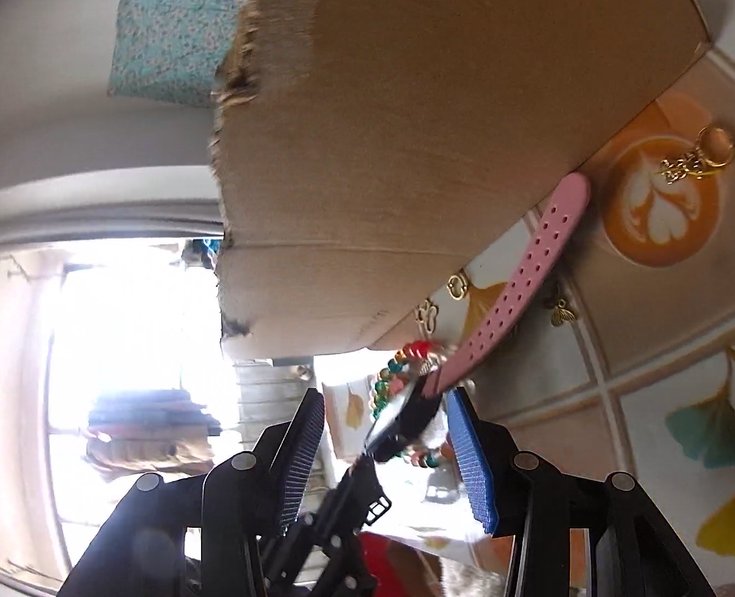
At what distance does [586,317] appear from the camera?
0.328 feet

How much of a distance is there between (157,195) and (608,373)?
1838 mm

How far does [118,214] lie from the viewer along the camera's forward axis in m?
1.359

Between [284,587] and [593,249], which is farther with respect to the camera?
[284,587]

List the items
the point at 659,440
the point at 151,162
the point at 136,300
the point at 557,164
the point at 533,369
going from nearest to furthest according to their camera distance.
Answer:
the point at 659,440, the point at 557,164, the point at 533,369, the point at 151,162, the point at 136,300

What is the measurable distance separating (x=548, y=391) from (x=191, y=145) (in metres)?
1.753

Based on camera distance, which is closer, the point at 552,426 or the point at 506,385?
the point at 552,426

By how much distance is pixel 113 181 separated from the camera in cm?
122.0

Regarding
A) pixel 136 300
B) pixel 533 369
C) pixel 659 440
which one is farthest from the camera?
pixel 136 300

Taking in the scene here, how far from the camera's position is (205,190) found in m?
1.476

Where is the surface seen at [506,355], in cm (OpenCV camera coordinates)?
(6.2, 2.5, 13.8)

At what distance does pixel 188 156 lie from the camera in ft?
4.358

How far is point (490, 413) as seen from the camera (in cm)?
14.7

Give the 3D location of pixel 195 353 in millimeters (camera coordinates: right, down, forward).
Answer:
(-1399, 429, 2441)

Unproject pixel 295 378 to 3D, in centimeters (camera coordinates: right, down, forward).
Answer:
(-59.8, 65.1, 264.4)

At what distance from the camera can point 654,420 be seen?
0.071 meters

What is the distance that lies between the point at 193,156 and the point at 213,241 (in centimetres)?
56.8

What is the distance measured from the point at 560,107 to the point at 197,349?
111.24 inches

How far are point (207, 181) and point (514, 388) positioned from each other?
5.471 feet

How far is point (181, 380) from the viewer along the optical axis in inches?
91.61

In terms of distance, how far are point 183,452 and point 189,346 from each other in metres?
0.856

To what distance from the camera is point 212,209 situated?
1.557 metres

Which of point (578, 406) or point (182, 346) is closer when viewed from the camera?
point (578, 406)
